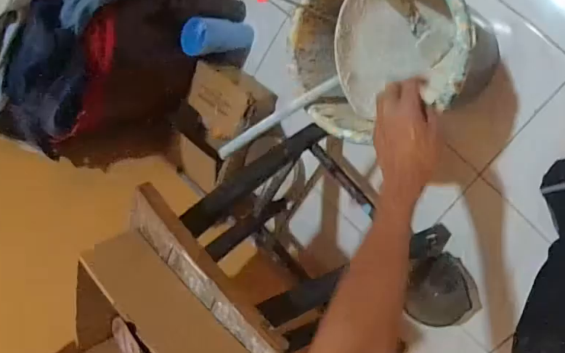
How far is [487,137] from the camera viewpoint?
0.817m

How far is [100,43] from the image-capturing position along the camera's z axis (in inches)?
34.01

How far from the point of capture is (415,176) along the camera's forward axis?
455 mm

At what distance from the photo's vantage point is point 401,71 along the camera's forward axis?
70.7 centimetres

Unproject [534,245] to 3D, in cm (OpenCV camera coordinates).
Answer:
(48.6, 12.4, 76.5)

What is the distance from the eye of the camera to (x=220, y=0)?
1088 mm

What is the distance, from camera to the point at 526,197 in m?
0.770

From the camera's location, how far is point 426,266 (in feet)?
2.912

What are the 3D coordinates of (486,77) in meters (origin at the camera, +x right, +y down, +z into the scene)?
(0.372, -0.206, 0.790)

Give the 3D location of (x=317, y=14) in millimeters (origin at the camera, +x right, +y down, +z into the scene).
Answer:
(37, -252, 670)

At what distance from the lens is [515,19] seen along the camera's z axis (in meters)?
0.749

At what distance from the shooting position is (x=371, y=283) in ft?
1.163
